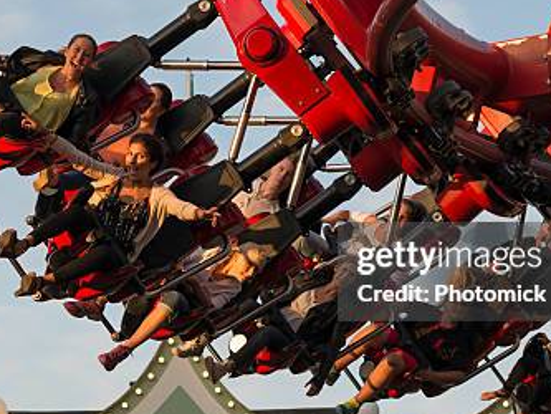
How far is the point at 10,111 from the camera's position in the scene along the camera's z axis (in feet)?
53.1

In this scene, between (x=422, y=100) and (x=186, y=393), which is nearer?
(x=422, y=100)

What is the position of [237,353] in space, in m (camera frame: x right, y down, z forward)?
(-0.32, 1.22, 19.81)

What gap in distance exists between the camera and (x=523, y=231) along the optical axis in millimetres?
18313

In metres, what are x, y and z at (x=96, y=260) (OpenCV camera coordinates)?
(-1.26, 0.38, 16.68)

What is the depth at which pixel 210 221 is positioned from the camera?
1702cm

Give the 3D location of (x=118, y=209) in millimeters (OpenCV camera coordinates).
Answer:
(-1116, 18, 16819)

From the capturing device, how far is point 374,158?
16.2 m

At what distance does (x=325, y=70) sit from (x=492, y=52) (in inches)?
45.1

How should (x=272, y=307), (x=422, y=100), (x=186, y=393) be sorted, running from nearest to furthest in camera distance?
1. (x=422, y=100)
2. (x=272, y=307)
3. (x=186, y=393)

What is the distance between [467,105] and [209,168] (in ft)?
9.44

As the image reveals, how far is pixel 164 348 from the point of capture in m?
29.5

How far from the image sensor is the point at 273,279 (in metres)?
18.3

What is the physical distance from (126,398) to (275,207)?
34.4 ft

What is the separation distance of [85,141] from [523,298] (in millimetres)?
4049

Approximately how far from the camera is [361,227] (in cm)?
2086

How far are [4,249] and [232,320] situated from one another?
241 cm

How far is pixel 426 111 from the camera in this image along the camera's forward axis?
1479 cm

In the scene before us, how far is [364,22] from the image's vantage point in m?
14.2

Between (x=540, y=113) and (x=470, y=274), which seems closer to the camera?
(x=540, y=113)

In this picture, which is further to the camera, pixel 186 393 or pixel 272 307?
pixel 186 393

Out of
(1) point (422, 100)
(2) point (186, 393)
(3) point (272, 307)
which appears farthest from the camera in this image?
(2) point (186, 393)

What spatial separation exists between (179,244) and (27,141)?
4.61ft
